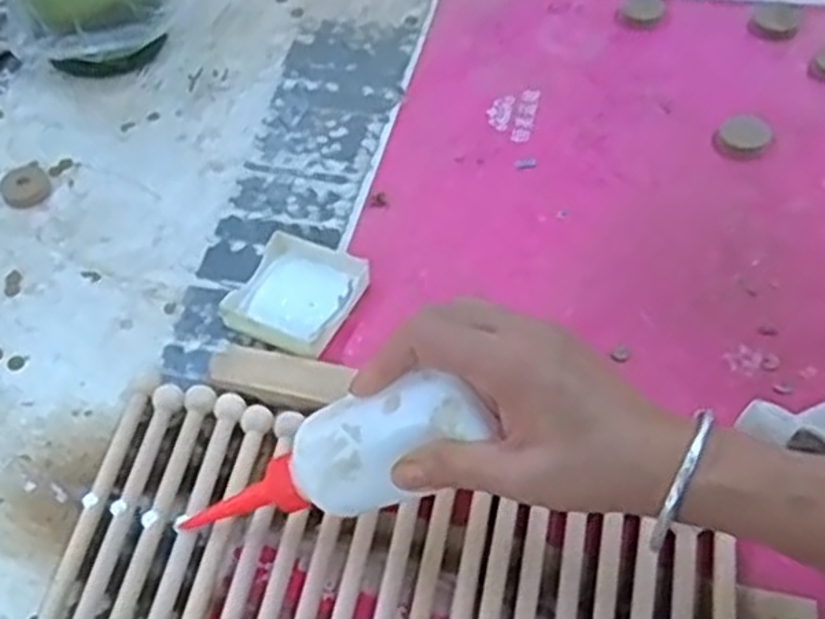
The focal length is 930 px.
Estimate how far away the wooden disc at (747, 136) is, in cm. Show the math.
Edges: (712, 137), (773, 137)
Real size ≈ 4.3 cm
Apparent size = 773 - 712 = 61 px
Depth = focal length × real size / apparent size = 930 × 4.3 / 61 = 65.6 cm
